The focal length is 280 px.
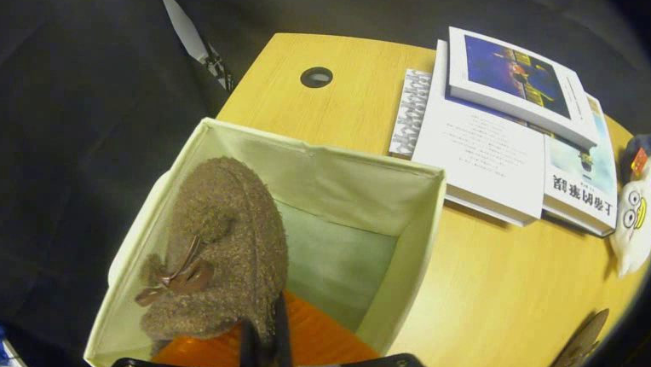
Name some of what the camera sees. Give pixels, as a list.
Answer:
- desk (493, 292)
- brown fleecy shoe (216, 249)
- open storage box (400, 266)

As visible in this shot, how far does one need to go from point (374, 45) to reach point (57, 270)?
99.6 centimetres

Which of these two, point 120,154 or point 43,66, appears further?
point 120,154

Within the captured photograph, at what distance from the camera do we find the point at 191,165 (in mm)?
212

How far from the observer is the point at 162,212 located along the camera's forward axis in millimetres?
192

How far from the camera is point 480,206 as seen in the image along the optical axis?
0.278 metres

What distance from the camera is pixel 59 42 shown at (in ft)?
1.002

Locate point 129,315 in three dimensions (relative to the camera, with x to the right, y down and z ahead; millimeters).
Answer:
(-157, 131, 167)

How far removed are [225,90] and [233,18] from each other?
323 mm

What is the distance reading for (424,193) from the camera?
19.7 cm

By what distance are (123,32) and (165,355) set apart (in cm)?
72.5

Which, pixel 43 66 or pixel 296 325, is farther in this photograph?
pixel 43 66

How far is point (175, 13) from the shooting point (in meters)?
0.551

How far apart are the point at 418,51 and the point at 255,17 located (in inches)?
15.29

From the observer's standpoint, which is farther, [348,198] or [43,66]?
[43,66]

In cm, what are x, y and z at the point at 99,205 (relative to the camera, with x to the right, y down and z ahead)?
(-58.4, 6.8, 55.6)

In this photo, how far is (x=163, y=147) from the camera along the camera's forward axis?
692 mm

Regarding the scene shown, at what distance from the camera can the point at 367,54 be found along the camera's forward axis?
0.481 meters
